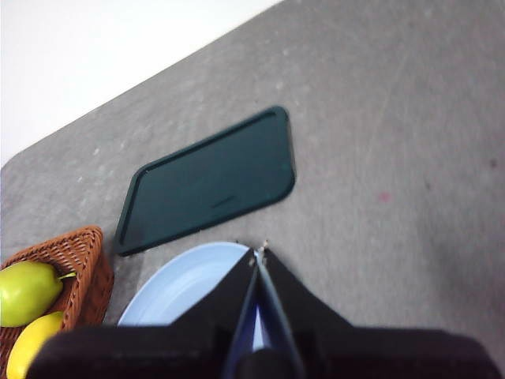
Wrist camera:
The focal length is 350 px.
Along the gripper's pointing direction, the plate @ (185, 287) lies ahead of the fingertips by 21.6 cm.
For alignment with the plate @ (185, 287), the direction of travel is left.
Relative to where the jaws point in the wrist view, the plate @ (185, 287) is 16.8 cm down.
